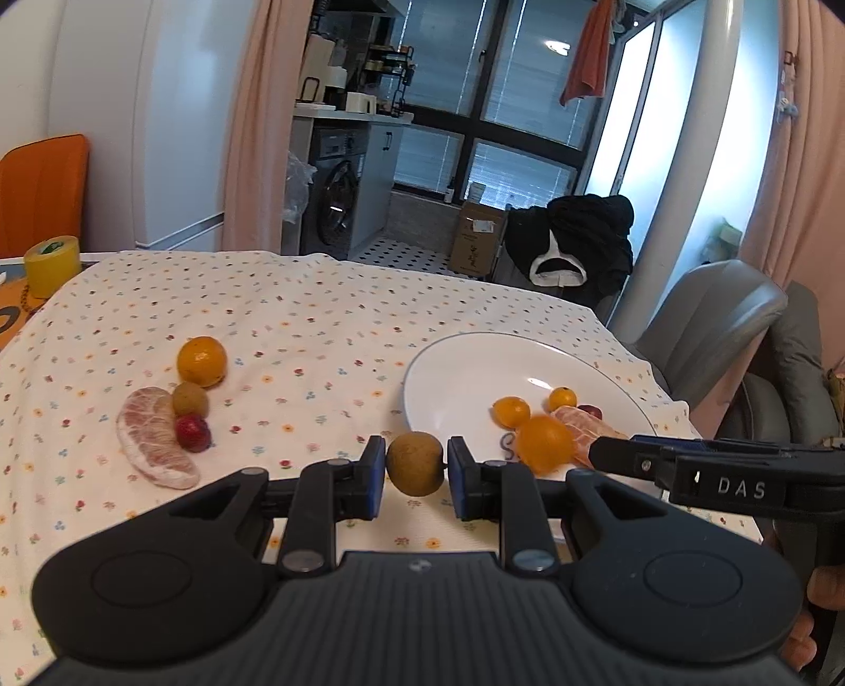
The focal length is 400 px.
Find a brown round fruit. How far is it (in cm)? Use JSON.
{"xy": [415, 463], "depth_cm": 13.5}
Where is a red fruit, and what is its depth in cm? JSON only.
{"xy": [193, 432], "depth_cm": 20.8}
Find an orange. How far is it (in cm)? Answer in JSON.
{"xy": [200, 360], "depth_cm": 24.9}
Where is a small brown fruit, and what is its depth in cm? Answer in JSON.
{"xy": [190, 398], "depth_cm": 22.5}
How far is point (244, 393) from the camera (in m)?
0.267
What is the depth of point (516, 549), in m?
0.063
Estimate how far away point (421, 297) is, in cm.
46.4
